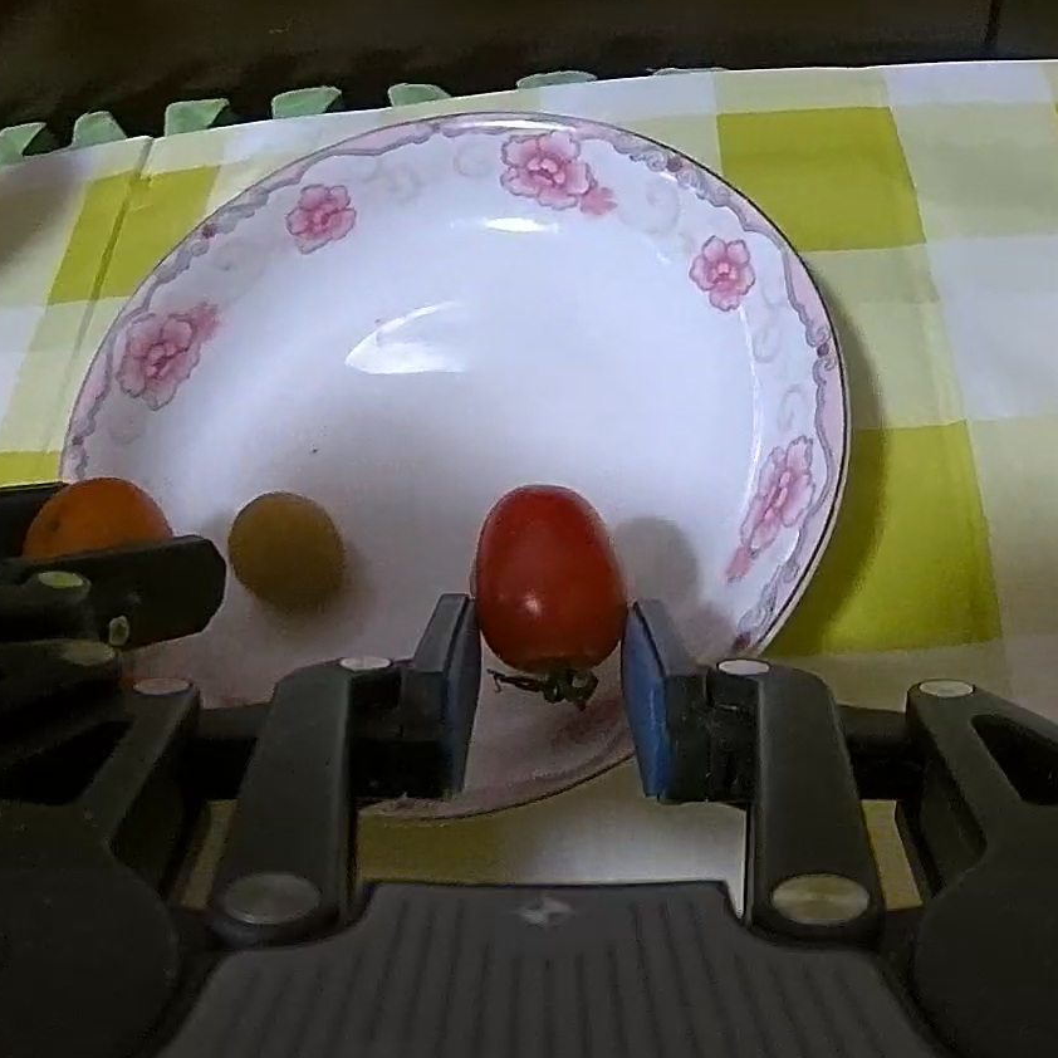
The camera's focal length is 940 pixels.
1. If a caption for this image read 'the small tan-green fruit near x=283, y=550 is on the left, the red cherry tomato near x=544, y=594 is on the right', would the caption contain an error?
No
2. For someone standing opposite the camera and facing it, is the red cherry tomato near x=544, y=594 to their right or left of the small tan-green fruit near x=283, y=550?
Left
